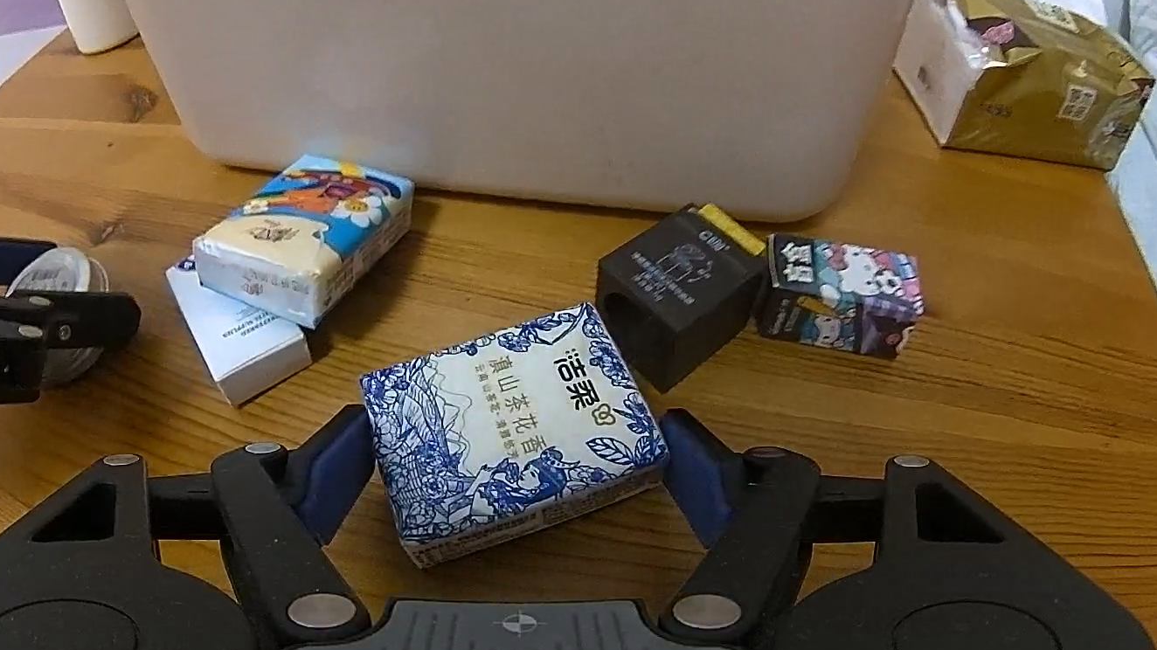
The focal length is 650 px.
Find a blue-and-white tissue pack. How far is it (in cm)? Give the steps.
Position in the image: (502, 434)
Edge pixels: (382, 475), (637, 390)
Size in the image = √((637 − 382)² + (475 − 390)²) = 269 px
True size ≈ 5.4 cm
Depth = focal length × true size / size in the image = 650 × 5.4 / 269 = 13.0 cm
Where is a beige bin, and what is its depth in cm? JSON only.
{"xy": [590, 4], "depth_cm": 16.1}
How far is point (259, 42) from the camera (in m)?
0.191
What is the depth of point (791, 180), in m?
0.200
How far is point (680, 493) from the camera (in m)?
0.115
